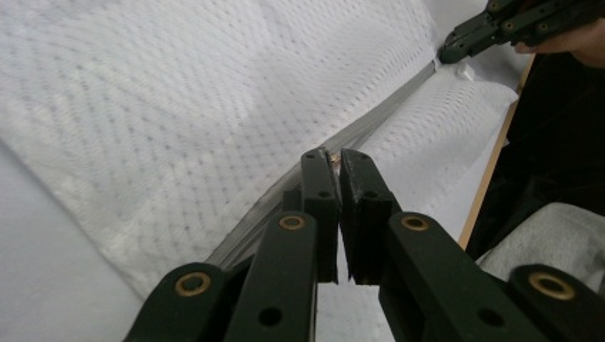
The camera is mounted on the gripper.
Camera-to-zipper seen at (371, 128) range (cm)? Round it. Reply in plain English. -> Measured from the camera, the zipper seen at (371, 128) is 19 centimeters away.
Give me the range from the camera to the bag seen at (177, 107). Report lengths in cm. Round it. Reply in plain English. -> The bag seen at (177, 107) sits 14 centimeters from the camera.
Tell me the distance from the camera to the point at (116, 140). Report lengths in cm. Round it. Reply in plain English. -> The image puts the point at (116, 140) at a depth of 12 centimeters.
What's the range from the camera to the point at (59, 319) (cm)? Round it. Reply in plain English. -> The range from the camera to the point at (59, 319) is 10 centimeters.
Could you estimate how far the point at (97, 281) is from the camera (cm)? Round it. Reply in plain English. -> The point at (97, 281) has a depth from the camera of 11 centimeters.
